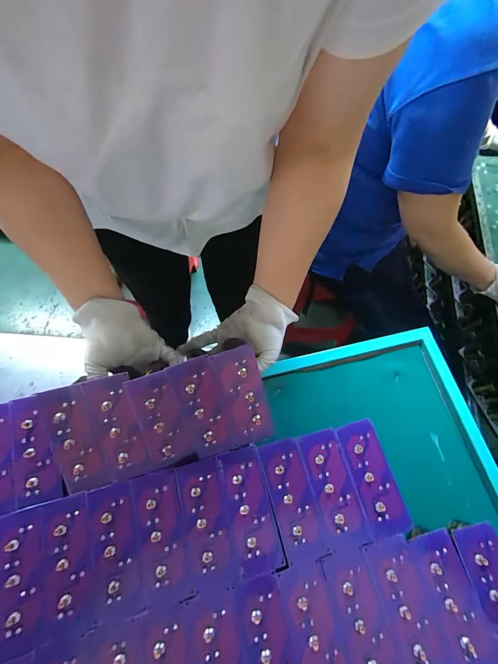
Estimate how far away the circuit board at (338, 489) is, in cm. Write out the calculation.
Opposite edges: (317, 431), (352, 546)
Physical span: about 15.4 cm
Span in the image = sqrt((352 - 317)^2 + (546 - 431)^2) = 120 px
Focal length: about 300 px
Depth = focal length * physical span / span in the image = 300 * 15.4 / 120 = 38.5 cm
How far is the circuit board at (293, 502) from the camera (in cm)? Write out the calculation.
Opposite edges: (278, 440), (311, 559)
Physical span: about 15.6 cm
Span in the image = sqrt((311 - 278)^2 + (559 - 440)^2) = 123 px
Depth = focal length * physical span / span in the image = 300 * 15.6 / 123 = 38.0 cm
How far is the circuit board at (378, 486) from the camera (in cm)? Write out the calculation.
Opposite edges: (353, 423), (395, 535)
Physical span: about 15.6 cm
Span in the image = sqrt((395 - 353)^2 + (535 - 423)^2) = 120 px
Depth = focal length * physical span / span in the image = 300 * 15.6 / 120 = 39.0 cm
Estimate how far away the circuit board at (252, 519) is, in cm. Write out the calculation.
Opposite edges: (233, 451), (265, 573)
Physical span: about 15.7 cm
Span in the image = sqrt((265 - 233)^2 + (573 - 451)^2) = 126 px
Depth = focal length * physical span / span in the image = 300 * 15.7 / 126 = 37.4 cm
